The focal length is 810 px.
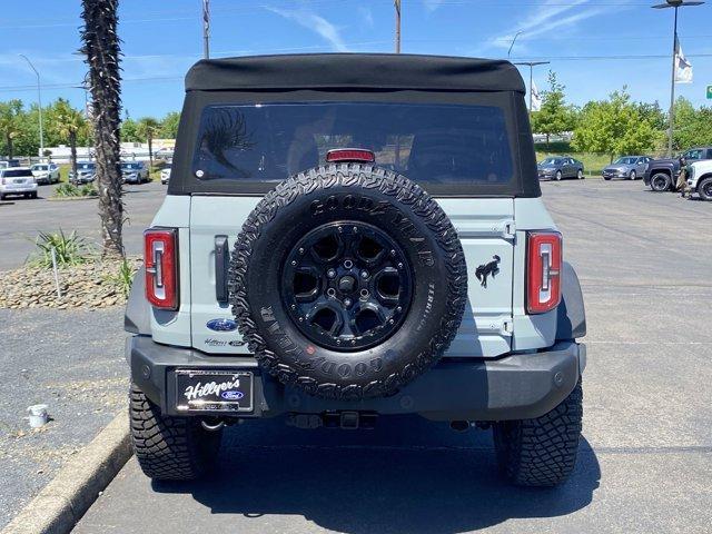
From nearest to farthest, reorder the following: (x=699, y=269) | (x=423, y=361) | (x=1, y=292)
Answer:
(x=423, y=361) → (x=1, y=292) → (x=699, y=269)

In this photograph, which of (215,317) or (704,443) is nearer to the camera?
(215,317)

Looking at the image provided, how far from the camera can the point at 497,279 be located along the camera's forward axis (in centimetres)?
369

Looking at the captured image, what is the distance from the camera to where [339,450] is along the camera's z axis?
16.2 feet

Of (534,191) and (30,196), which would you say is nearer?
(534,191)

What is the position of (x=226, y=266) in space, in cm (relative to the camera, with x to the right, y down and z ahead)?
(-58, 0, 365)

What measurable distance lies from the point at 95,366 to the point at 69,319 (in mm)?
2010

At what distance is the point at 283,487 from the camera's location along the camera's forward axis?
4.33 m

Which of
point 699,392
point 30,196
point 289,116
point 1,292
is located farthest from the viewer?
point 30,196

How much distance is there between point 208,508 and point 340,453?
1044mm

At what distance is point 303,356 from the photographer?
3301 mm

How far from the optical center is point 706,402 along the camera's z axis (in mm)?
5836

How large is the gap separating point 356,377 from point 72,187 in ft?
130

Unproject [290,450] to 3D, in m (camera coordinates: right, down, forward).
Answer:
(-0.40, 1.11, 4.92)

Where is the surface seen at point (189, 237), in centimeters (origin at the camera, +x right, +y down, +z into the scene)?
(-76, -13, 370)

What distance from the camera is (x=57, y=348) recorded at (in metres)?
6.98

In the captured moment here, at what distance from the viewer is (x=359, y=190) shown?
10.6ft

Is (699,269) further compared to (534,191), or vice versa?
(699,269)

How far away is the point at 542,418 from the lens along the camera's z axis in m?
4.02

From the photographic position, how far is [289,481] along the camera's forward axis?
4.43 m

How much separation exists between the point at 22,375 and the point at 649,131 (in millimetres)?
60371

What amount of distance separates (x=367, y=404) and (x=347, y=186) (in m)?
0.97

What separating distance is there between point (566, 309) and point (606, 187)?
38317 mm
